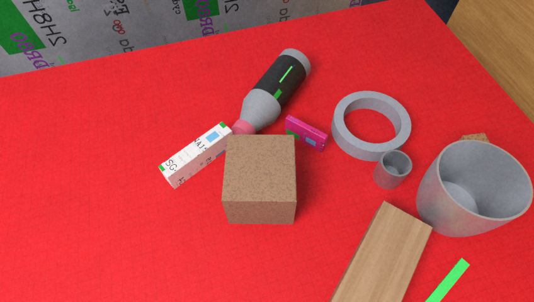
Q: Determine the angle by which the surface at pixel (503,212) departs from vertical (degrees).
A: 4°.
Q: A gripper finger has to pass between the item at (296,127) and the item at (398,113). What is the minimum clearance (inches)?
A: 0.8 inches.
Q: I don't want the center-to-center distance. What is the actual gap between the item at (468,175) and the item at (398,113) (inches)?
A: 1.8 inches.
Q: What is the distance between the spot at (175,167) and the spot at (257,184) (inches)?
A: 4.5 inches.
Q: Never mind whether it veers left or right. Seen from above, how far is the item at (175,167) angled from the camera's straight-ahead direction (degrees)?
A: 49°.
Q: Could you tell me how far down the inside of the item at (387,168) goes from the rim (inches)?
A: 1.4 inches.
